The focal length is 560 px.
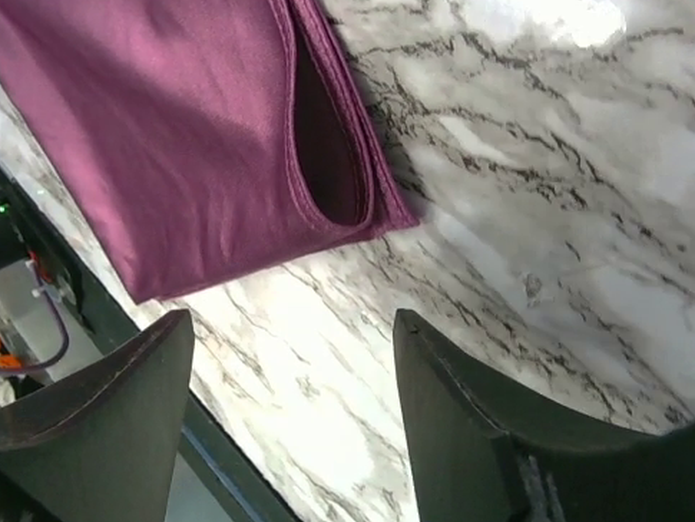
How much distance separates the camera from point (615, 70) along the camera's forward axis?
0.103 metres

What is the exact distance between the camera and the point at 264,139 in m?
0.179

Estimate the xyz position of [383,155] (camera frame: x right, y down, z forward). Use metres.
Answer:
(0.009, -0.028, 0.148)

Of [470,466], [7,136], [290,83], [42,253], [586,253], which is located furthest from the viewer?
[42,253]

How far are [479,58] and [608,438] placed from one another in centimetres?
8.1

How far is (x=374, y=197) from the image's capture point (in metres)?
0.153

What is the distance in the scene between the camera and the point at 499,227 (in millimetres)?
138

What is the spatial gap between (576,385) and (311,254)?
0.314 feet

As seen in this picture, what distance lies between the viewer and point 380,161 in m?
0.148

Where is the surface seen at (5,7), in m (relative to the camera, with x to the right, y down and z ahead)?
(-0.171, -0.127, 0.267)

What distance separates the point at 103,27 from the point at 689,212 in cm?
20.9

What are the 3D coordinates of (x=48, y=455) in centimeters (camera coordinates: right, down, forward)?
(-3.7, 2.4, 6.7)

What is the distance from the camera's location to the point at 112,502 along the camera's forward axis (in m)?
0.088

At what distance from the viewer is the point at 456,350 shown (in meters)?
0.113

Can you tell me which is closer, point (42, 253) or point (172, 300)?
point (172, 300)

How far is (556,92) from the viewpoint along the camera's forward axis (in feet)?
0.367

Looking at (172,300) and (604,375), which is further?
(172,300)

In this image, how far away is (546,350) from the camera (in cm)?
14.7

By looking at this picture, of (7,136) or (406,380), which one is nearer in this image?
(406,380)

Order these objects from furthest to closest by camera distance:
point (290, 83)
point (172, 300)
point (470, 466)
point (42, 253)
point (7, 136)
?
1. point (42, 253)
2. point (7, 136)
3. point (172, 300)
4. point (290, 83)
5. point (470, 466)

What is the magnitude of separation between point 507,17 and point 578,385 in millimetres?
90

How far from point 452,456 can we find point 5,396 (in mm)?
2468
